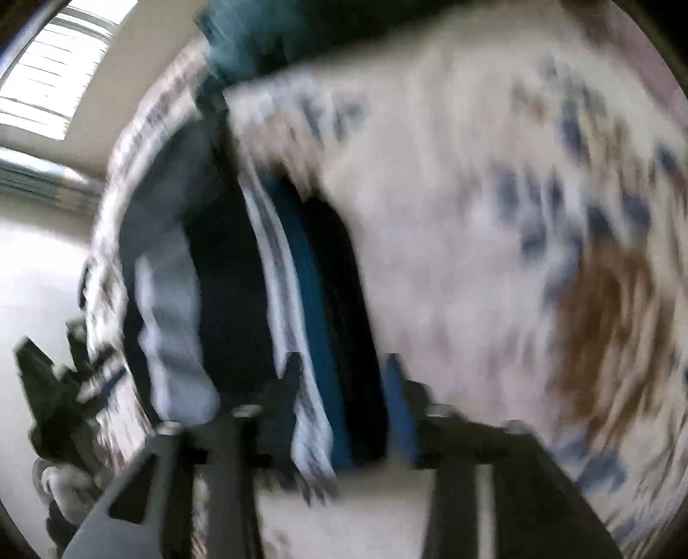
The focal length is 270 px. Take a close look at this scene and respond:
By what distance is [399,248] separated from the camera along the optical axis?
0.661 feet

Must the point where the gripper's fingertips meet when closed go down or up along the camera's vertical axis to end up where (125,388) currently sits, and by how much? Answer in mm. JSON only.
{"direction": "down", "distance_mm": 174}

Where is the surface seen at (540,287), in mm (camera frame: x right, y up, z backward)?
(141, 1, -152)

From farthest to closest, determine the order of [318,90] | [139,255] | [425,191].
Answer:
1. [139,255]
2. [318,90]
3. [425,191]

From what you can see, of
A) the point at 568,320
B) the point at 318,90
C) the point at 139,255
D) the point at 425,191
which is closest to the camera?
the point at 568,320

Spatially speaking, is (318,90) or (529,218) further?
(318,90)

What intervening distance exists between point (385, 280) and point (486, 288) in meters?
0.08

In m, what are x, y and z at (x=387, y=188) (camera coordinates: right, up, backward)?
(0.037, 0.084, -0.210)

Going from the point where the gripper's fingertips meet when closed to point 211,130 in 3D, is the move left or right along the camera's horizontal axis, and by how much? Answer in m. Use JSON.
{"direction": "left", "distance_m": 0.206}

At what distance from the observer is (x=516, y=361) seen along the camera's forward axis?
6.09 inches

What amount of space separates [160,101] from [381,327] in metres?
1.09

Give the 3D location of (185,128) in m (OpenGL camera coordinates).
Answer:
(-0.280, 0.283, -0.343)

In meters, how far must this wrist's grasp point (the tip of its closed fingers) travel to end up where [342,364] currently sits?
0.08

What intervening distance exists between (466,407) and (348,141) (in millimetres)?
255

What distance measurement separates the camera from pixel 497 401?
0.16m

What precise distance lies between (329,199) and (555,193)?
0.20 metres

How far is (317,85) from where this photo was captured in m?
0.26

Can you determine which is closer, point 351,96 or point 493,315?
point 493,315

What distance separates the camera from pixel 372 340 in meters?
0.20

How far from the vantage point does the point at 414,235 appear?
19.7 centimetres

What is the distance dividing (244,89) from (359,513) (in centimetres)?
61.2

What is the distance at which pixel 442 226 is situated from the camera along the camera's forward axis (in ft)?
0.62

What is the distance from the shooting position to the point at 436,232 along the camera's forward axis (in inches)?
7.49

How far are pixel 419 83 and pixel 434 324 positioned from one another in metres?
0.24

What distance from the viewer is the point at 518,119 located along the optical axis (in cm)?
16.0

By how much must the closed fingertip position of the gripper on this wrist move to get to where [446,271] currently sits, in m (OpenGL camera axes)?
(0.074, 0.049, -0.055)

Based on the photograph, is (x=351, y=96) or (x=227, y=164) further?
(x=227, y=164)
